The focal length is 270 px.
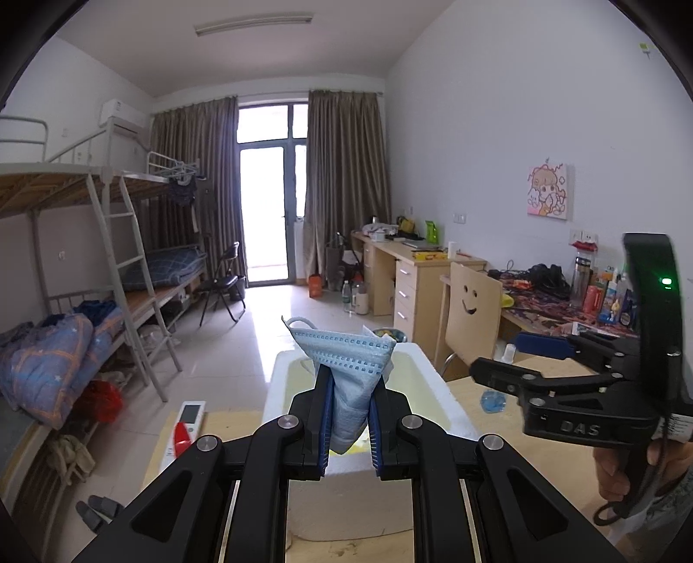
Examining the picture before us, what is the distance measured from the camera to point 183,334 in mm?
2221

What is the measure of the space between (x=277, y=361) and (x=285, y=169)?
3567 millimetres

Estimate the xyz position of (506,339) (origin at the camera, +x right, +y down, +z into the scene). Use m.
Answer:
(0.663, 0.158, 0.968)

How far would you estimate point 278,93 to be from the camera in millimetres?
2712

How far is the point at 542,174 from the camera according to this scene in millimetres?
1053

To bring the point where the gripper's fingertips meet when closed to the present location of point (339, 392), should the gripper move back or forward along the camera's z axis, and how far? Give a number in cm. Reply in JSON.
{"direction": "back", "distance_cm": 3.4}

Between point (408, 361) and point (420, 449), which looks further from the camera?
point (408, 361)

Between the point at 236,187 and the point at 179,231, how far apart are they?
98.9cm

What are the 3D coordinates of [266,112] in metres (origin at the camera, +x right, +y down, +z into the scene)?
(-1.144, -2.634, 2.900)

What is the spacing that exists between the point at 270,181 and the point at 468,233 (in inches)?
104.97

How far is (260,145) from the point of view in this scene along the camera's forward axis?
10.009 feet

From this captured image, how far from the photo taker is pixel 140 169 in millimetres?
2459

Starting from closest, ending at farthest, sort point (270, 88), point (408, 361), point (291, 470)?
point (291, 470), point (408, 361), point (270, 88)

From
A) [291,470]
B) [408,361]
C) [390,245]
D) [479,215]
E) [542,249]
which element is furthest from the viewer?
[390,245]

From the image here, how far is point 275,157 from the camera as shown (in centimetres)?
317.4

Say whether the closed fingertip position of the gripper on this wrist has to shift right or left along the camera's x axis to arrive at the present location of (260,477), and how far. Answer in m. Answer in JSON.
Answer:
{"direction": "left", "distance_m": 0.020}

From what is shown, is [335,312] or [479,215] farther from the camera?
[335,312]

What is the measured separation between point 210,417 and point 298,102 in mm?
3932

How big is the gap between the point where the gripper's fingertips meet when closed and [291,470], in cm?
7.2

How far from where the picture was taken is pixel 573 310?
0.804 m

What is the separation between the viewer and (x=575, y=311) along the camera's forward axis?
78.8 cm

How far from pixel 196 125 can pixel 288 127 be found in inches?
51.44

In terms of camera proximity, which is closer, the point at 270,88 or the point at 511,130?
the point at 511,130

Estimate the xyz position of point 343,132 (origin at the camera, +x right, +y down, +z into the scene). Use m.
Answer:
(-0.068, -2.246, 3.030)

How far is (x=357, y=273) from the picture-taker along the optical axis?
2.981 meters

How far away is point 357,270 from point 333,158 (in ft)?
5.102

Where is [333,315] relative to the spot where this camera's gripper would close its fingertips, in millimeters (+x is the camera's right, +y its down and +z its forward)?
(-154, 104, 2610)
